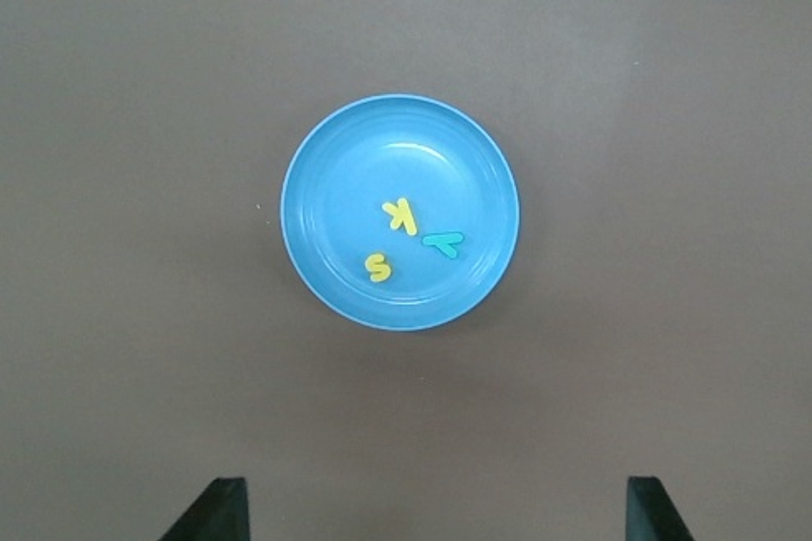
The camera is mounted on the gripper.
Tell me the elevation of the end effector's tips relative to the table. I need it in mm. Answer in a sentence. To bring its tips level with the table, the hand must descend 407 mm.
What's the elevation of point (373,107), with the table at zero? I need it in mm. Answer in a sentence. Relative to the table, the height of point (373,107) is 18 mm.
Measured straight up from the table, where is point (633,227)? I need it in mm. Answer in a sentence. Point (633,227) is 0 mm above the table.
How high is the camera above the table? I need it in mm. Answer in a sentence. The camera is 559 mm above the table.
